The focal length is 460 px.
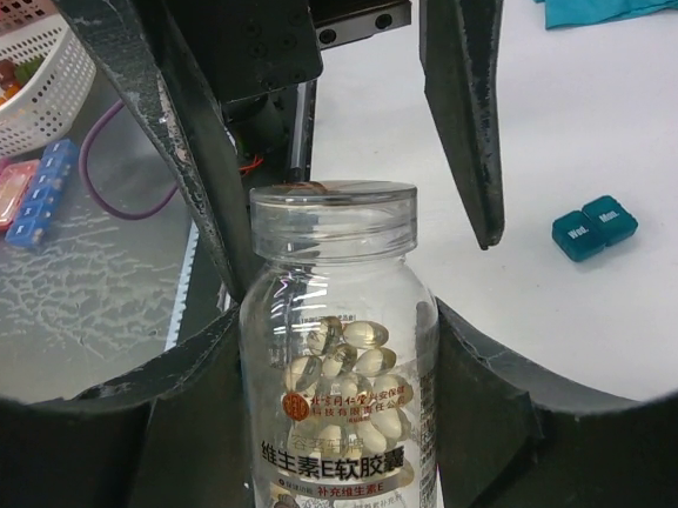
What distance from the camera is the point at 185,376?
8.4 centimetres

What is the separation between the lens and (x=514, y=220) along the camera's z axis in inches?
16.68

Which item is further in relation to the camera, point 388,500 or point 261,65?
point 261,65

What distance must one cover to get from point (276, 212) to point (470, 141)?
53mm

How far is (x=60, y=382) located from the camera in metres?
0.48

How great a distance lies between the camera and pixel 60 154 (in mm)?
676

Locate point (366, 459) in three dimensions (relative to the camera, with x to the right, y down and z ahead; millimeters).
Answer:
(6, 43, 96)

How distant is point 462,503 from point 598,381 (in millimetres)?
295

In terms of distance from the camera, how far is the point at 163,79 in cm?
10.6

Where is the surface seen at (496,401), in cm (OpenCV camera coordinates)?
(2.6, 2.4, 7.5)

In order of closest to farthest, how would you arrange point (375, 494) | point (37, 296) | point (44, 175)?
1. point (375, 494)
2. point (37, 296)
3. point (44, 175)

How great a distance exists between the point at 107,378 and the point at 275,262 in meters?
0.44

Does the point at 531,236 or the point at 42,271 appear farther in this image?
the point at 42,271

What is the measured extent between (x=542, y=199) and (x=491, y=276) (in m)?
0.09

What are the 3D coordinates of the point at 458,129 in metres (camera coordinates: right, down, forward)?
(0.031, -0.032, 0.119)

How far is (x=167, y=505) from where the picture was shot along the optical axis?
72mm

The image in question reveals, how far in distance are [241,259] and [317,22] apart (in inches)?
3.39

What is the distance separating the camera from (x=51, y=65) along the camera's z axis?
2.182 ft

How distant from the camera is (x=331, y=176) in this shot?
51.9cm

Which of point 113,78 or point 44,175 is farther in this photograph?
point 44,175

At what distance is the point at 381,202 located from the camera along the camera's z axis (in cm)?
9.4

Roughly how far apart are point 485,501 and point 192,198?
9.1cm

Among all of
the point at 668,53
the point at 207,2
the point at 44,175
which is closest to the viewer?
the point at 207,2
